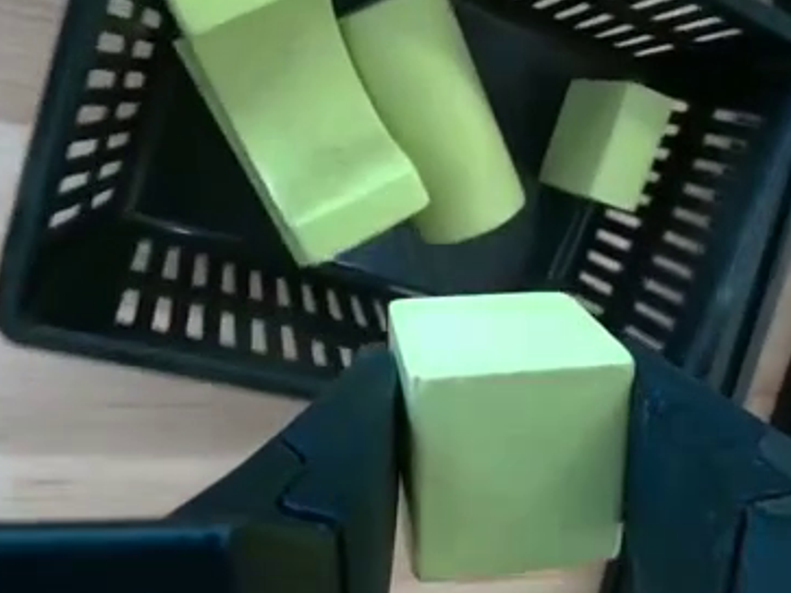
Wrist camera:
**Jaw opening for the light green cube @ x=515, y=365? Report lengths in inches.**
approximately 1.1 in

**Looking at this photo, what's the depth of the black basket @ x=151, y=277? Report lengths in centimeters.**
approximately 16.0 cm

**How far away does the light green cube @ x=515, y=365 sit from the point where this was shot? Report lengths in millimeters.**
approximately 87 mm

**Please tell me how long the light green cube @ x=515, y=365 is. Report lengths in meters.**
approximately 0.039 m

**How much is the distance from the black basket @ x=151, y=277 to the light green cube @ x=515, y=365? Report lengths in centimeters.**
approximately 10.4 cm

